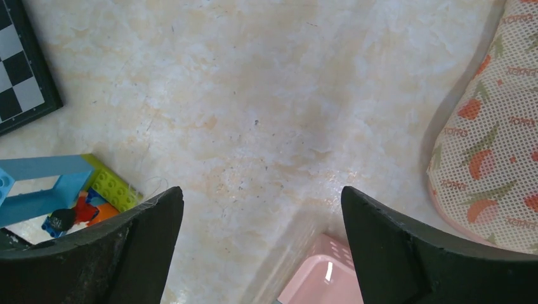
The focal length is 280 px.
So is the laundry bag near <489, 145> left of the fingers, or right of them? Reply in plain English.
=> Right, as far as I can tell.
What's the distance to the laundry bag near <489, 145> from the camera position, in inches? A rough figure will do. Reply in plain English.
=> That's 10 in.
